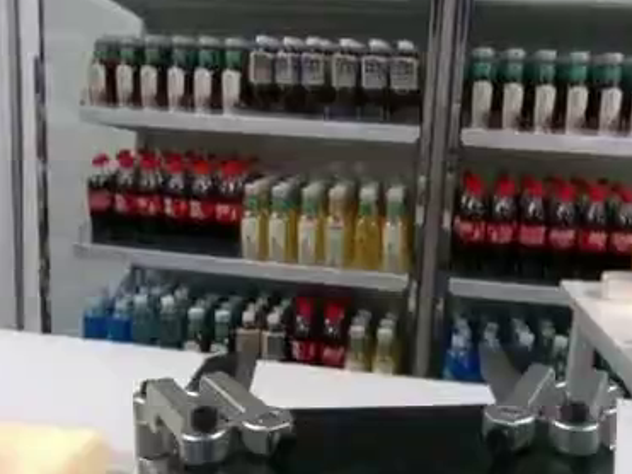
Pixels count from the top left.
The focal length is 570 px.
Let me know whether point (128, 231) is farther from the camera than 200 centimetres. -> No
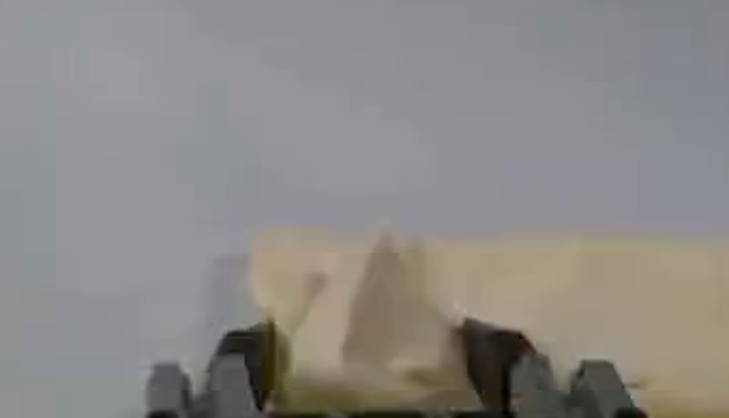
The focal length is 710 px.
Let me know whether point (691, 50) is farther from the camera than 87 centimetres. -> No
